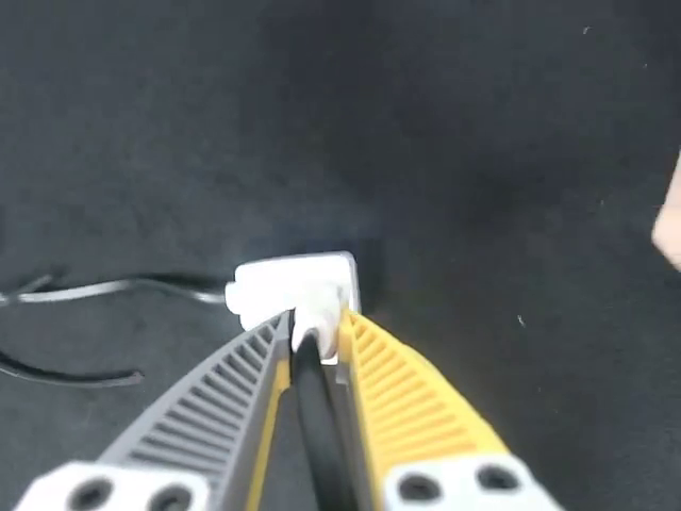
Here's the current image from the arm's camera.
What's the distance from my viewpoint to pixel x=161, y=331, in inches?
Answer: 9.5 inches.
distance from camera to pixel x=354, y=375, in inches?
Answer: 4.3 inches.
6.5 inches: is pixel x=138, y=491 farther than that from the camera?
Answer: No.
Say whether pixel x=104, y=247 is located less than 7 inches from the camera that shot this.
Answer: No.
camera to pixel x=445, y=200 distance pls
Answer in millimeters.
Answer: 206 millimeters.
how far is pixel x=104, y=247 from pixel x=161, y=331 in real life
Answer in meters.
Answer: 0.052 meters.
